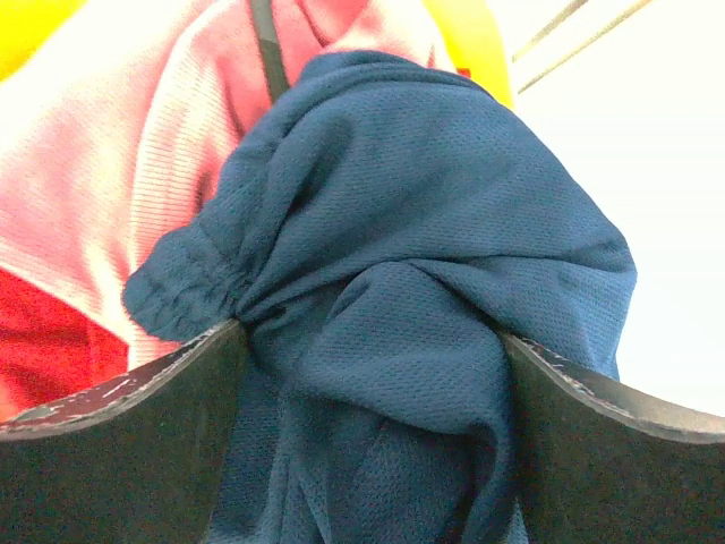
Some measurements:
[request] Sideways distance, fingertips to the cloth @ (x=125, y=116) in millimeters?
[reply] Left by 77 mm.
[request] Sideways distance, fingertips to the navy garment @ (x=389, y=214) in millimeters?
[reply] Right by 8 mm.
[request] how far till the fingertips are even with the cloth @ (x=125, y=116)
(in millimeters)
[reply] 52 mm.
[request] Measured only along the gripper's pointing direction, how far away from the fingertips is the navy garment in millimeters?
[reply] 13 mm.
